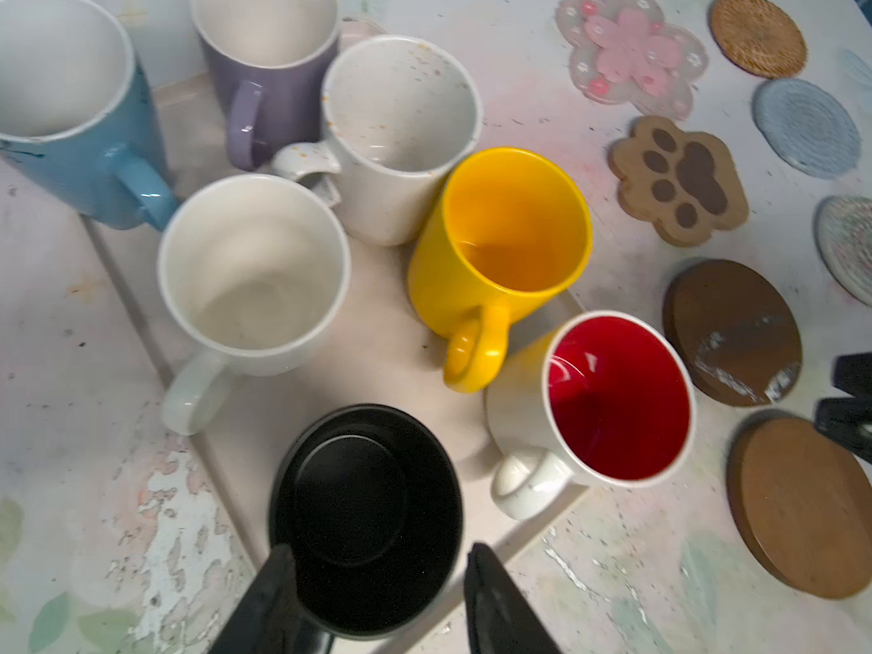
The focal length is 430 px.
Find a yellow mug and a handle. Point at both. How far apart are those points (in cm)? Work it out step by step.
Yellow mug: pixel (463, 296), depth: about 23.4 cm
Handle: pixel (531, 475), depth: about 22.1 cm
Offset in the image plane: about 9.1 cm
Depth offset = 23.4 - 22.1 = 1.3 cm
Straight-line distance = sqrt(offset in the image plane^2 + depth offset^2) = sqrt(9.1^2 + 1.3^2) = 9.2 cm
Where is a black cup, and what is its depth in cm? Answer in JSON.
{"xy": [365, 504], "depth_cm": 25.9}
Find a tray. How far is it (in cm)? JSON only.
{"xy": [387, 371], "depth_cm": 29.1}
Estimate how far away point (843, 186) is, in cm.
40.6
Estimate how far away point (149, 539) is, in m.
0.245
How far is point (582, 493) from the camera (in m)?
0.283
